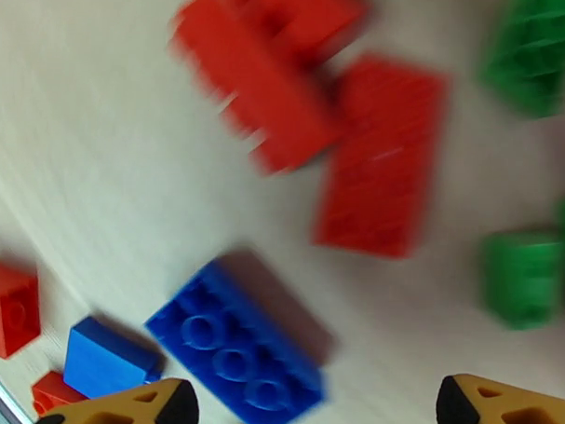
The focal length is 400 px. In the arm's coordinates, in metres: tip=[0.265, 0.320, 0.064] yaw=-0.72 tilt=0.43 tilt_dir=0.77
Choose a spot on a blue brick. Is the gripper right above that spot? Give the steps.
Blue brick: pixel (235, 351)
Spot straight below the gripper: (311, 325)
Error right in the image: about -0.026 m
Error up in the image: about -0.003 m
Image right, in the arm's axes = (cos(yaw), sin(yaw)) = (cos(-0.72), sin(-0.72)) = (0.752, -0.659)
Image up, in the arm's axes = (-sin(yaw), cos(yaw)) = (0.659, 0.752)
Move = error right * image right + error up * image up = -0.026 * (0.752, -0.659) + (-0.003) * (0.659, 0.752) = (-0.022, 0.015) m
Goal = tip + move = (0.265, 0.320) + (-0.022, 0.015) = (0.243, 0.335) m
Distance to move = sqrt((-0.022)^2 + 0.015^2) = 0.027 m
Lined up (within 0.02 m)? 0.027 >= 0.02, so no
